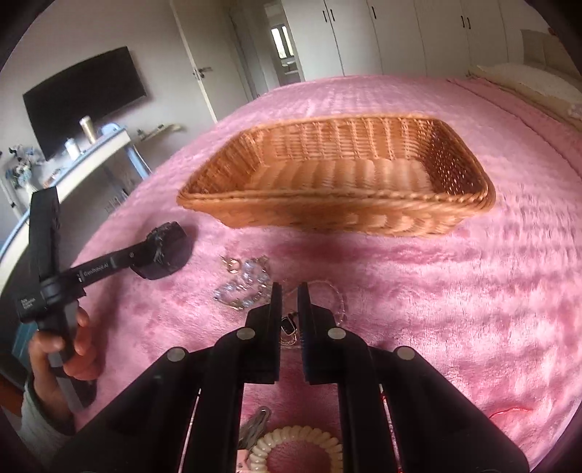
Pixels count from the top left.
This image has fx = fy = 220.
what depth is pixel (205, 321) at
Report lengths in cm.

16.3

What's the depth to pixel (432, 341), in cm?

11.1

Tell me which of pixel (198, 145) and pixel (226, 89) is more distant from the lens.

pixel (226, 89)

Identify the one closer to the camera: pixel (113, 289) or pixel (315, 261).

pixel (315, 261)

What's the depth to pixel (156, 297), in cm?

19.2

